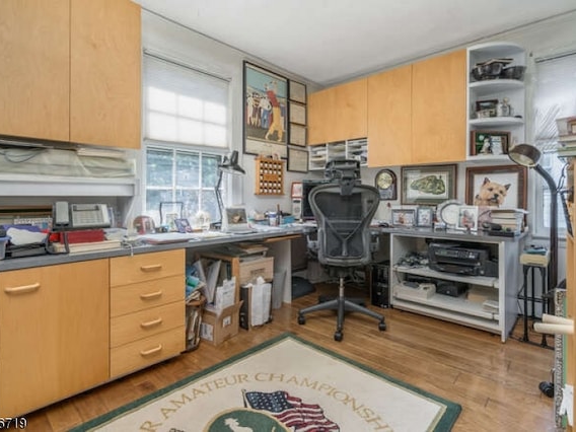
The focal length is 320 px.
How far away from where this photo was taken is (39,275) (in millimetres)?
1558

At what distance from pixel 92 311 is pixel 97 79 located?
1373 mm

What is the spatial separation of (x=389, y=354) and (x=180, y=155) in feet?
7.78

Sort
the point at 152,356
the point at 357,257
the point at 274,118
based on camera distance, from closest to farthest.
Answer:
1. the point at 152,356
2. the point at 357,257
3. the point at 274,118

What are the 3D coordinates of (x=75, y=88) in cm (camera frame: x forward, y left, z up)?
(189, 124, 74)

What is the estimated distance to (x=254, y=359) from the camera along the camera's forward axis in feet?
6.82

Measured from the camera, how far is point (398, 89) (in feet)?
10.3

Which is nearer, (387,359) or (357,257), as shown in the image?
(387,359)

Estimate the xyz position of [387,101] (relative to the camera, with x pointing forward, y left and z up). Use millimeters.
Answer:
(3230, -1029, 1172)

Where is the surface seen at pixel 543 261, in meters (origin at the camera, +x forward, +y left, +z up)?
(2.24, -1.84, -0.33)

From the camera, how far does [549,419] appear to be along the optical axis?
1.50 metres

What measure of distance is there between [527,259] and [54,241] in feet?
10.1

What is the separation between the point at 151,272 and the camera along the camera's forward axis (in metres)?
1.96

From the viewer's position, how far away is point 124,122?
2.10m

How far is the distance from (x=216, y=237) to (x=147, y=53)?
5.31 feet

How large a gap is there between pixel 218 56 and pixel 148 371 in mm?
2742

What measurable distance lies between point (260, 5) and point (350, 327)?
2.64 metres

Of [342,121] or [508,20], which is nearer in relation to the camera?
[508,20]

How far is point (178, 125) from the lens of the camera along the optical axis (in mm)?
2847

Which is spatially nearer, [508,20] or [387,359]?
[387,359]

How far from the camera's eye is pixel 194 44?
9.44ft

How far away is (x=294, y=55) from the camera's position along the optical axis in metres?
3.32

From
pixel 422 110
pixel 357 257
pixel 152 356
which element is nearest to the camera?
pixel 152 356
